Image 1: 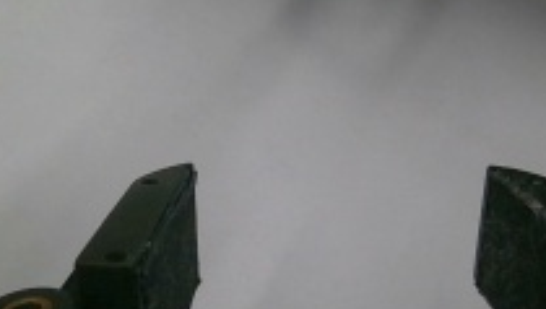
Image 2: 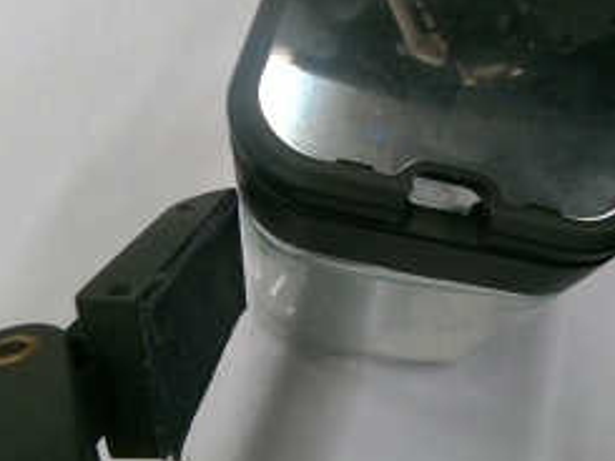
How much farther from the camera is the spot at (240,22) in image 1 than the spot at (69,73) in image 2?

6.0 centimeters

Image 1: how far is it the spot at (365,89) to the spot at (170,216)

17.8 centimeters

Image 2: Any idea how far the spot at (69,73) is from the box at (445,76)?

14.8 centimeters

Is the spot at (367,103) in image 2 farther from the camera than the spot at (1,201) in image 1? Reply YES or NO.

NO

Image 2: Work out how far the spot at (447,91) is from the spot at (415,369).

9.2 centimeters

